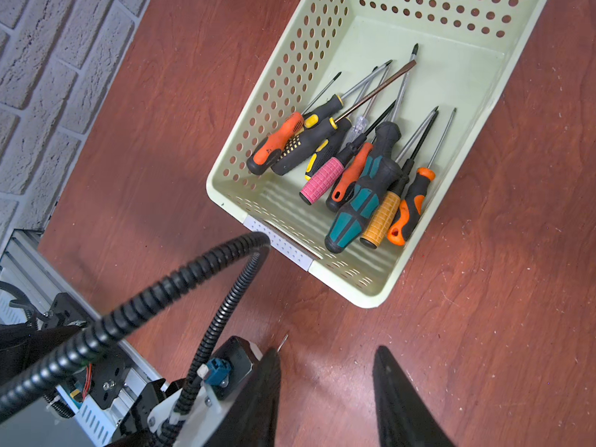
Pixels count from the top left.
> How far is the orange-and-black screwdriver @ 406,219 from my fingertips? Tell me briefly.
The straight-line distance between the gripper tips and the orange-and-black screwdriver @ 406,219 is 17.9 centimeters.
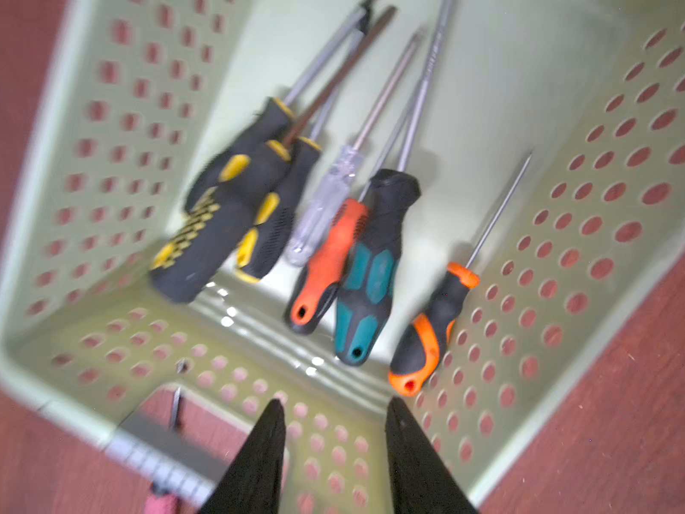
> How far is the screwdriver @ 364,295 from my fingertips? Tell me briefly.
The straight-line distance between the gripper tips and the screwdriver @ 364,295 is 7.2 centimeters.
